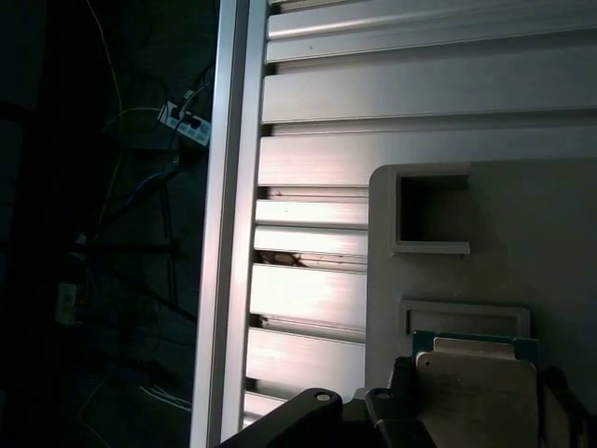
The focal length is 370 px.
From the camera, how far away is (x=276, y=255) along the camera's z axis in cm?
23.8

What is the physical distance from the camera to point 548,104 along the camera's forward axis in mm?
193

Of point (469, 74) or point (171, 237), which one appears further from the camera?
point (171, 237)

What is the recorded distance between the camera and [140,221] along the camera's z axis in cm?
122.6

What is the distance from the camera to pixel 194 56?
1.21 metres

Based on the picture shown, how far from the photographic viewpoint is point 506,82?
0.650ft

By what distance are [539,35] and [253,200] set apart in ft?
0.61

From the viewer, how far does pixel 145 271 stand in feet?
4.02

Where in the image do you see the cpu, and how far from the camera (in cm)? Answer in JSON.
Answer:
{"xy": [476, 386], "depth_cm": 12.2}

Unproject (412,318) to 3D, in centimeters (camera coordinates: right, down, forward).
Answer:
(5.7, 4.4, 18.2)

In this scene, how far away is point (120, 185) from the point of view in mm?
1266

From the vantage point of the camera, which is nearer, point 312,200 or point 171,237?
point 312,200

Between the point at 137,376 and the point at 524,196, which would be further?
the point at 137,376

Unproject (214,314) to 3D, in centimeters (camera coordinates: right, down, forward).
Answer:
(-5.5, 5.6, 24.5)

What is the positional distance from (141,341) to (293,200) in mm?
1176

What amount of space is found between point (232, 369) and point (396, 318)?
4.72 inches

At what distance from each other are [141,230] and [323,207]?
3.717ft

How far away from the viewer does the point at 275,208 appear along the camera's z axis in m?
0.24
